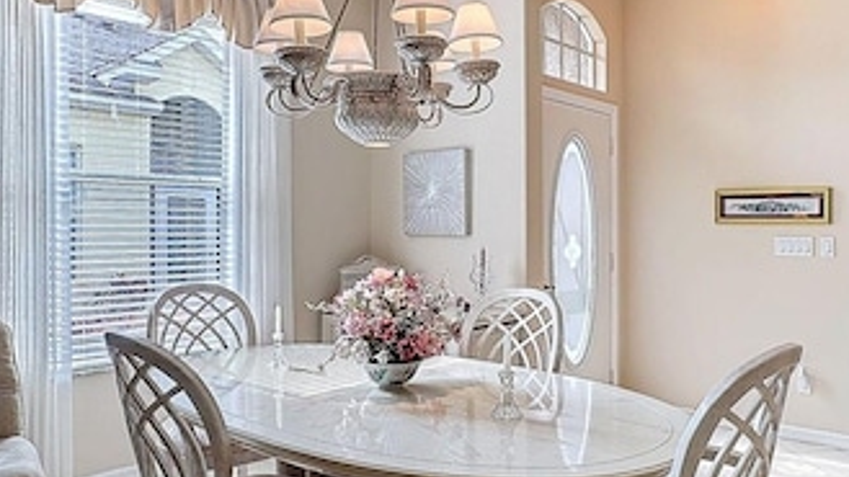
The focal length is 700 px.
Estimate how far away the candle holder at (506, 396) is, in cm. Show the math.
Edges: (510, 366), (504, 420)
Physical size ≈ 15.5 cm
Size in the image = √((510 - 504)² + (420 - 366)²) = 54 px
Depth = focal length · physical size / size in the image = 700 · 15.5 / 54 = 200.9 cm
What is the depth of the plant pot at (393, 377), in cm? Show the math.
Edges: (365, 370), (420, 367)
Physical size ≈ 17.5 cm
Size in the image = √((420 - 365)² + (370 - 367)²) = 55 px
Depth = focal length · physical size / size in the image = 700 · 17.5 / 55 = 222.7 cm
